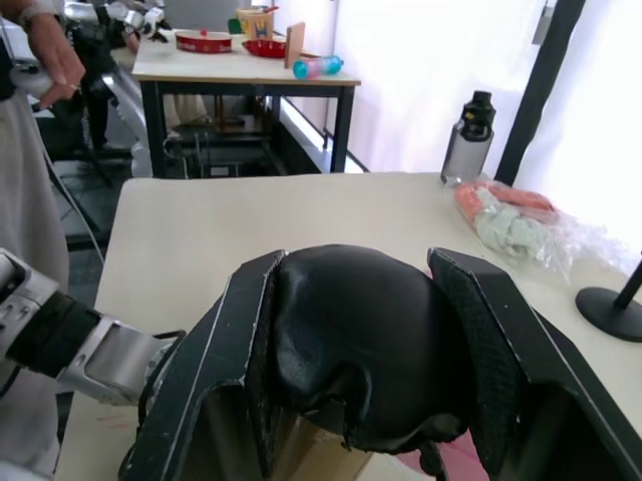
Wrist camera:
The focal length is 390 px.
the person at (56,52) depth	21.9 inches.
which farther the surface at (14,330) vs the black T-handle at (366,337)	The surface at (14,330).
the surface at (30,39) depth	21.6 inches.
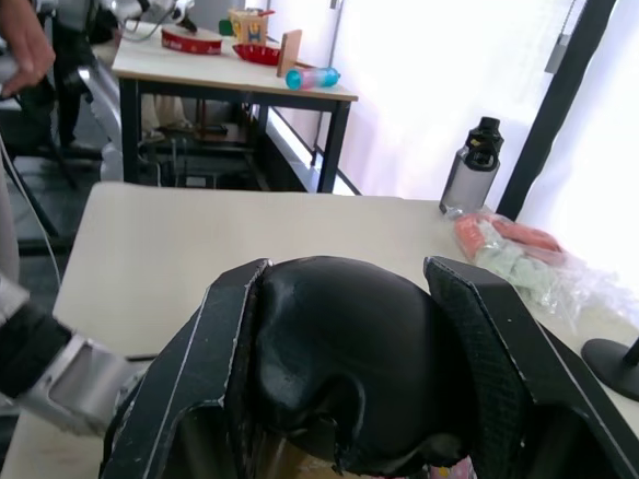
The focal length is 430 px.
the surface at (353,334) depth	2.7 inches.
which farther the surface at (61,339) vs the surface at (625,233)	The surface at (625,233).
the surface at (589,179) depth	33.9 inches.
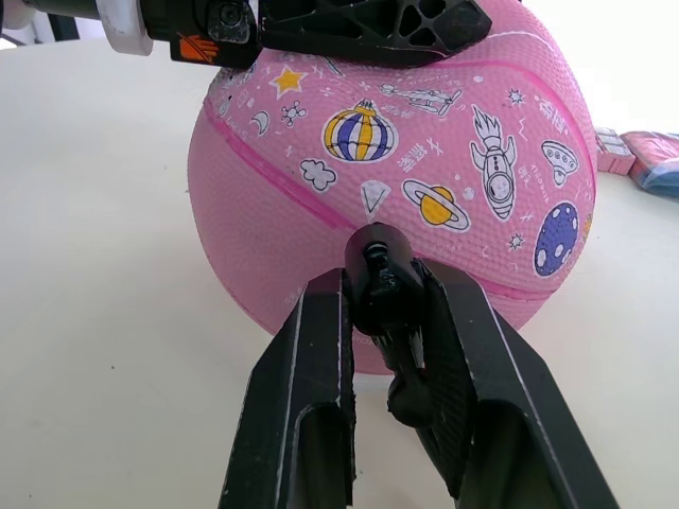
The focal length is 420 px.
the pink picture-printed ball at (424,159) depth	4.5 inches.
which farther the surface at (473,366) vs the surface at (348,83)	The surface at (348,83).
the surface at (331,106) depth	4.7 inches.
